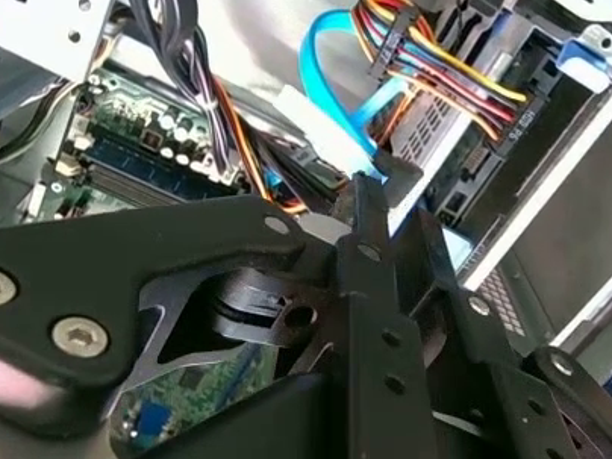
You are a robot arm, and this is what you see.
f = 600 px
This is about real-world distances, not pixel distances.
Measured point to point, the point at (517, 56) and the point at (284, 281) are 5.4in apart.
Of the point at (317, 370) and the point at (46, 3), the camera is closer to the point at (317, 370).
From the lens, the point at (517, 56) is about 7.9in away.
Relative to the camera, the point at (277, 28) sits at a depth of 13.4in.
